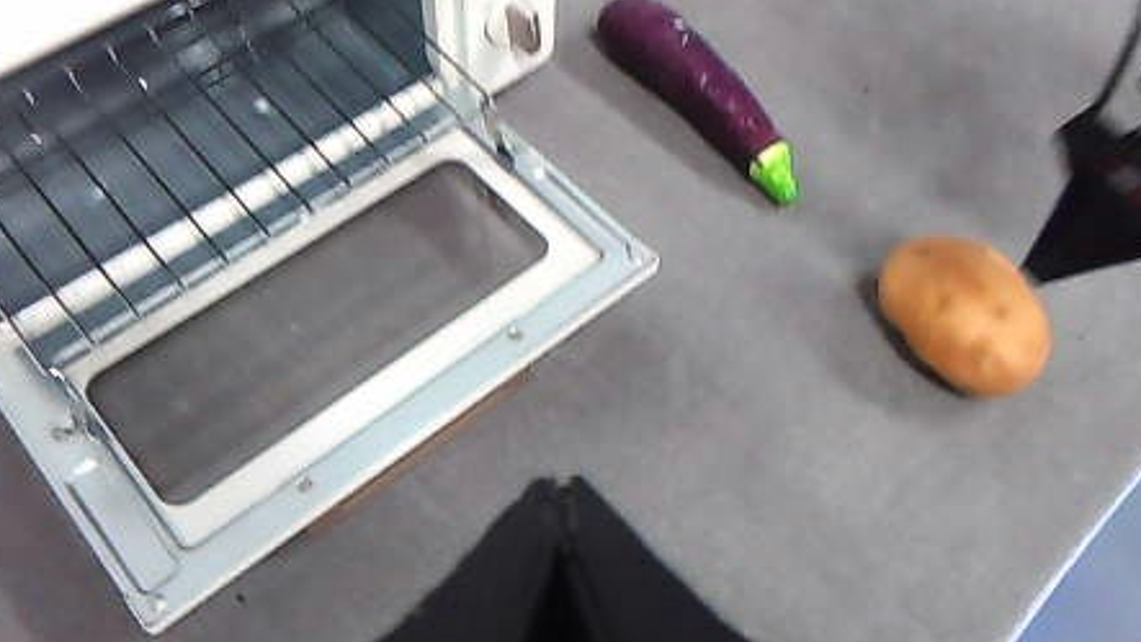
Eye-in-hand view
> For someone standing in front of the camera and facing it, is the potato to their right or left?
left
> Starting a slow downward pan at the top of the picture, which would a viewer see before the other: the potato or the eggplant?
the eggplant
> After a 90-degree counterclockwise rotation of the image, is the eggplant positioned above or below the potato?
below
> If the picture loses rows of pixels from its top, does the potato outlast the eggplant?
yes
